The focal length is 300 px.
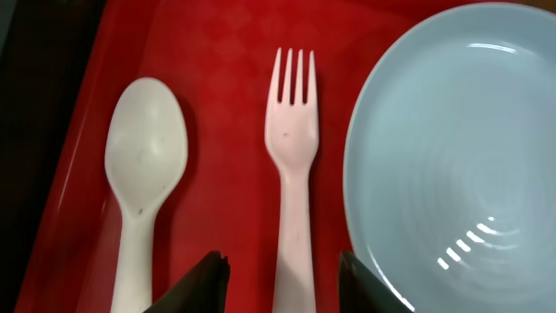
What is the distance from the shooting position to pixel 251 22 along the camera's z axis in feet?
0.50

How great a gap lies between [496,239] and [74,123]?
0.681ft

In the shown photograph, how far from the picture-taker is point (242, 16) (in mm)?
154

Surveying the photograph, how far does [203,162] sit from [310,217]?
0.06 m

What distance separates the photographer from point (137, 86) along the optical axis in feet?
0.42

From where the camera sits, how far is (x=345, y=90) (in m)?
0.15

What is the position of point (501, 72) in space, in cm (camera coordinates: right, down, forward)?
(12.3, -4.6, 16.2)

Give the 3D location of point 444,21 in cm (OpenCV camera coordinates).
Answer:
(8.4, -6.8, 14.8)

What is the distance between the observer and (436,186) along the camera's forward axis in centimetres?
15.2

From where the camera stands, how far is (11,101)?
12.7cm

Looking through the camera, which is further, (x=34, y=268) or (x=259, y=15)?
(x=259, y=15)

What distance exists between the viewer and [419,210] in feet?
0.49

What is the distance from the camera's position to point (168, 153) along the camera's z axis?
0.422 ft

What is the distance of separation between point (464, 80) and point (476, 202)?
6.6cm

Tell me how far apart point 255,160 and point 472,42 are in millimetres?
130

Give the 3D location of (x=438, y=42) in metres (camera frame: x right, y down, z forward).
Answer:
(0.082, -0.058, 0.152)

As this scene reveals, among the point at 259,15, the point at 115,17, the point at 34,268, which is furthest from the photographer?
the point at 259,15

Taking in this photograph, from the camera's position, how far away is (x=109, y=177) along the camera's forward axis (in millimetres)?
124

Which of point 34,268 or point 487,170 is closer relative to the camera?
point 34,268

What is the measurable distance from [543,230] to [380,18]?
0.14m

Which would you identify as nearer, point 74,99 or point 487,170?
point 74,99

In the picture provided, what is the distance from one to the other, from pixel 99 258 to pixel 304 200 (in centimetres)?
9.0

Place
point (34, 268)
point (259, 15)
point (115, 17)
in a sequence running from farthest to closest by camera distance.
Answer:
1. point (259, 15)
2. point (115, 17)
3. point (34, 268)
